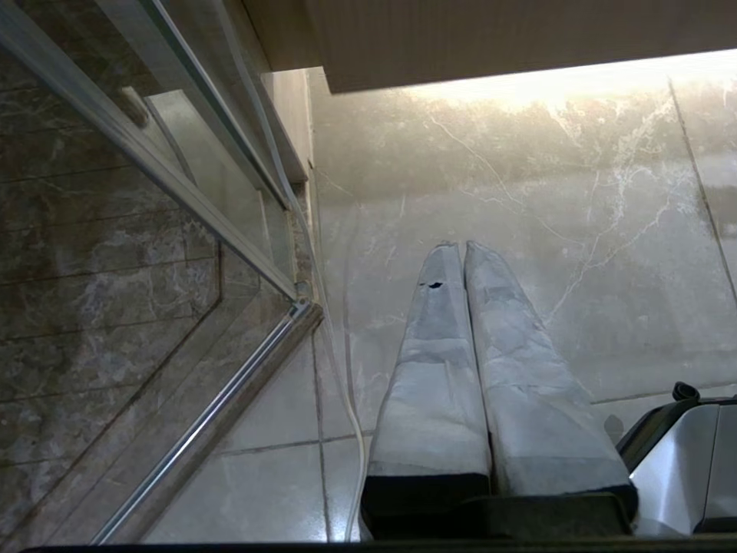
Which of these two is further from the camera: the spot at (243, 94), the spot at (46, 450)?
The spot at (46, 450).
Quick one: the spot at (96, 207) nearer the lens than the spot at (38, 524)?
No.
Need the closer of the spot at (383, 206) and the spot at (278, 166) to the camera.
The spot at (278, 166).
